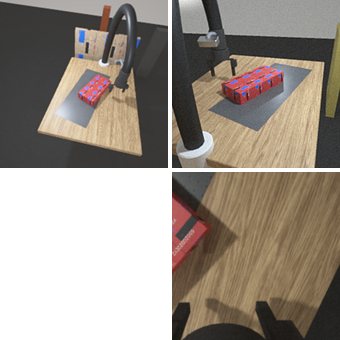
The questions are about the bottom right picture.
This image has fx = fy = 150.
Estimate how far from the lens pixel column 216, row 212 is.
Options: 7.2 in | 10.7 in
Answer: 7.2 in
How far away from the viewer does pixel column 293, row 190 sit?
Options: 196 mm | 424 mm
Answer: 196 mm
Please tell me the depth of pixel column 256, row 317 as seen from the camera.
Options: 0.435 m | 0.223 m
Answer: 0.223 m
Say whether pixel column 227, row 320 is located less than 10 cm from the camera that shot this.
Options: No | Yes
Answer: No
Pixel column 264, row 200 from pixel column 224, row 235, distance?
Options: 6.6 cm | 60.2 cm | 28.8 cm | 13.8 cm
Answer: 6.6 cm
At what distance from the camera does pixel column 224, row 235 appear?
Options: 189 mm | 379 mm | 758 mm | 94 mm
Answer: 189 mm
